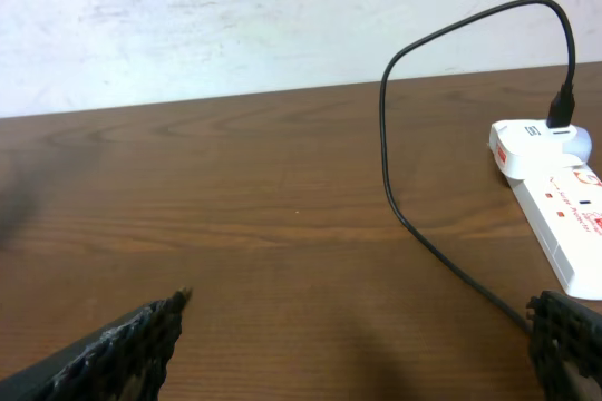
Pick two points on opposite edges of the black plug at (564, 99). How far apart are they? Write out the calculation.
True size ≈ 3.3 cm
Endpoints: (557, 127), (568, 85)
Size in the image = √((568 - 557)² + (127 - 85)²) = 43 px
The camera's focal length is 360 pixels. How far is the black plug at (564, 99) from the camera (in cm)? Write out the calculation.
Distance = focal length × true size / size in the image = 360 × 3.3 / 43 = 27.6 cm
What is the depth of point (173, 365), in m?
0.238
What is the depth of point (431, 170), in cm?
36.8
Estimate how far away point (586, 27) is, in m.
0.510
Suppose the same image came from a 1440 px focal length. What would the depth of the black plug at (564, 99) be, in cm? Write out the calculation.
Distance = focal length × true size / size in the image = 1440 × 3.3 / 43 = 110.5 cm
